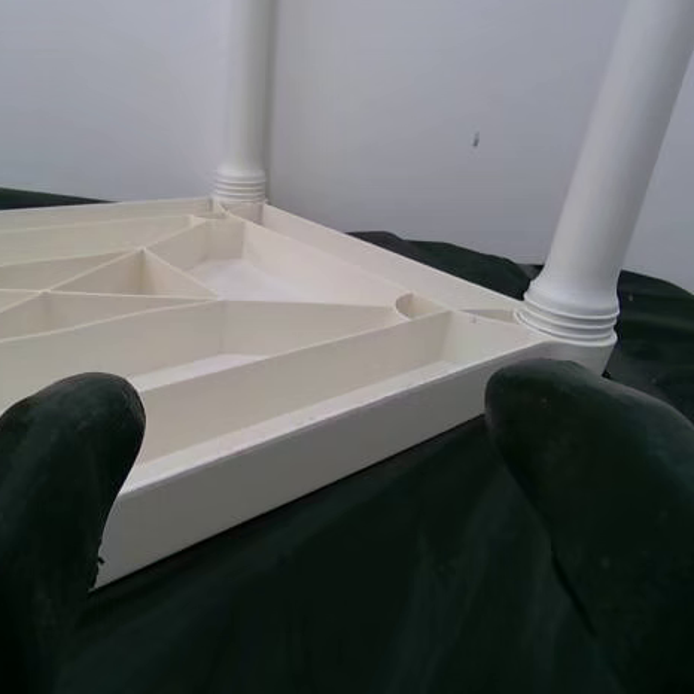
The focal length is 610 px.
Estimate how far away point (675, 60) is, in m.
0.291
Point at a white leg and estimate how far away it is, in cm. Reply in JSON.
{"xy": [240, 176], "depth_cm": 53.1}
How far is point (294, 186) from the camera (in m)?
0.532
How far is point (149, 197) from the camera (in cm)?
56.4
